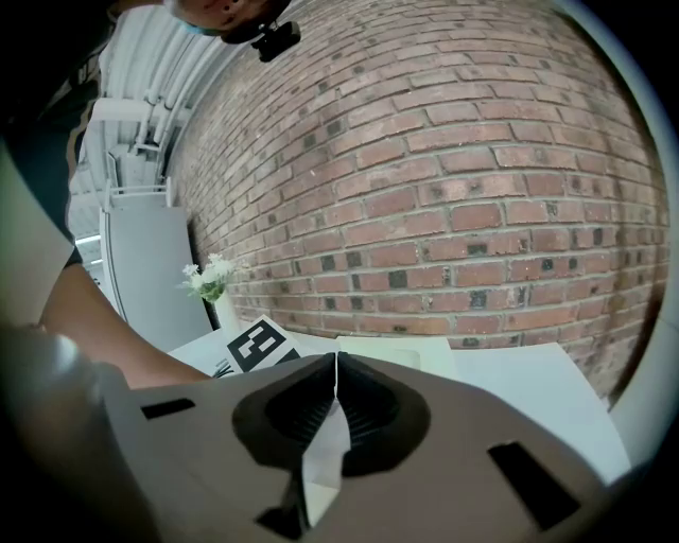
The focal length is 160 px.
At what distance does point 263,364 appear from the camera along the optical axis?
4.80 inches

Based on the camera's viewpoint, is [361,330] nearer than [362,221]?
No

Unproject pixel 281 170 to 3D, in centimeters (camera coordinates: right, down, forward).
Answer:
(-17.8, -31.9, 42.8)

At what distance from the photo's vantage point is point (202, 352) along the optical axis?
0.447 meters

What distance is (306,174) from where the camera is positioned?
0.396 metres

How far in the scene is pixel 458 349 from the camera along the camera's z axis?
310mm

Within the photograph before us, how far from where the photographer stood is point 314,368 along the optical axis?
0.284 feet

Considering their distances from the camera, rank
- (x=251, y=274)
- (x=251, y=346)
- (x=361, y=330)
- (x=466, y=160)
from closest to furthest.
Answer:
(x=251, y=346), (x=466, y=160), (x=361, y=330), (x=251, y=274)

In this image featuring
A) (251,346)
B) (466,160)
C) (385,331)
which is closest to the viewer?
(251,346)

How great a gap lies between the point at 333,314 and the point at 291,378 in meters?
0.391

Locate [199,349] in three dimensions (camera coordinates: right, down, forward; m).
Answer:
(-0.541, 0.296, 0.469)

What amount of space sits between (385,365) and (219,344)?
0.679m

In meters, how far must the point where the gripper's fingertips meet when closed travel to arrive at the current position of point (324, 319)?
0.385

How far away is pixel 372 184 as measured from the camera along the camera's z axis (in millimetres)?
327

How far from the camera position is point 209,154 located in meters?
0.612

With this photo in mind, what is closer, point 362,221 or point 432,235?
point 432,235

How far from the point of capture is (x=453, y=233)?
0.277 metres

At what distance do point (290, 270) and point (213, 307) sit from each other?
0.810 metres

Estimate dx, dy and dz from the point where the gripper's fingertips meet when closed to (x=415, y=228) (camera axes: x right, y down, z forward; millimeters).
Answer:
(166, -147, 204)

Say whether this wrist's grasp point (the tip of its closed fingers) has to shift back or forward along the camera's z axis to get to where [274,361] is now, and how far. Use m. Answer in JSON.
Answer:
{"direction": "forward", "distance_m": 0.019}

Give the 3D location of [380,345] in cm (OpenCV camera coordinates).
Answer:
(8.5, 14.9, 31.0)

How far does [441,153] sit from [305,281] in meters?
0.475

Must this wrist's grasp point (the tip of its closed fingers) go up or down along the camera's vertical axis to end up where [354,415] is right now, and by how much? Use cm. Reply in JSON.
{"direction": "down", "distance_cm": 3.7}

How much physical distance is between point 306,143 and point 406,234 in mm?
372

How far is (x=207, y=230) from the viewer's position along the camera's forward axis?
74.3 centimetres

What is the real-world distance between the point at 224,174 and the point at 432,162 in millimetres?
813

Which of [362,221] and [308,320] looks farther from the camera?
[308,320]
